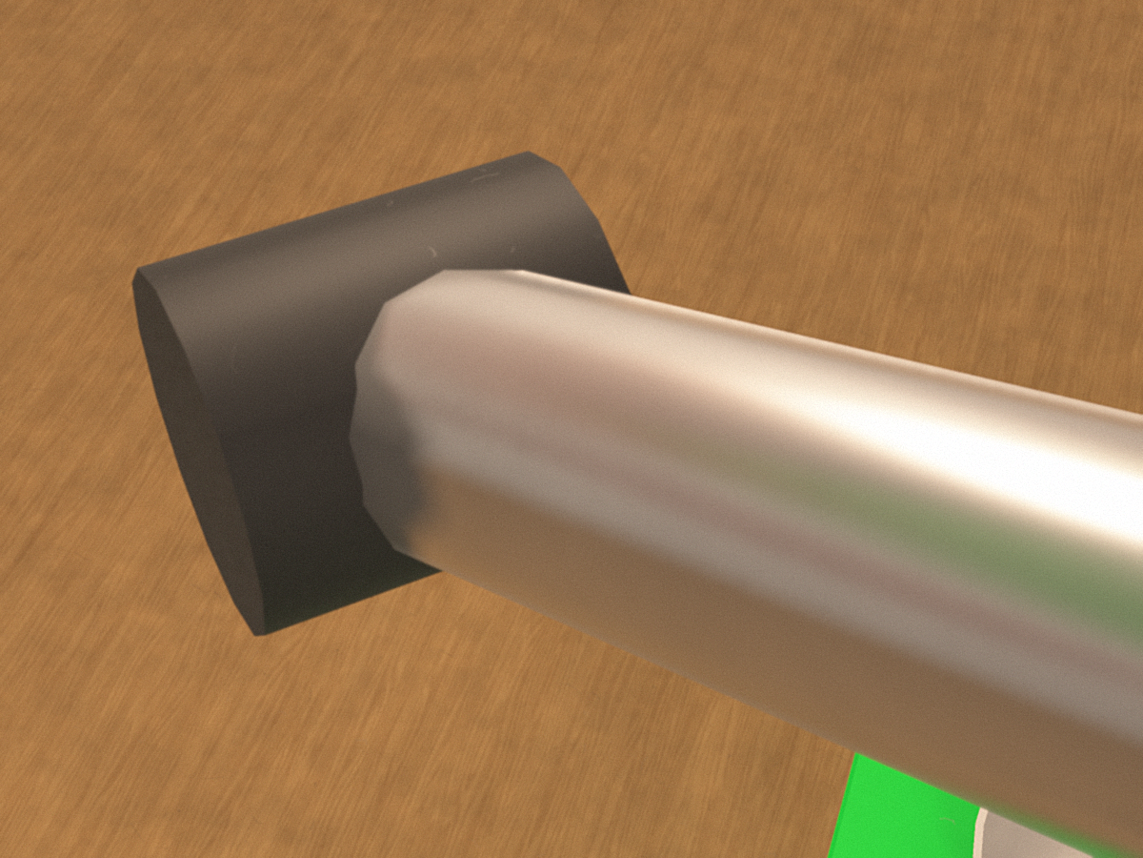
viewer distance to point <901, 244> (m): 2.24
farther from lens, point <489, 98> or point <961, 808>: point <489, 98>
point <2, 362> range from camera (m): 2.11
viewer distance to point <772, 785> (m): 1.76
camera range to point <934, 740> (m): 0.28
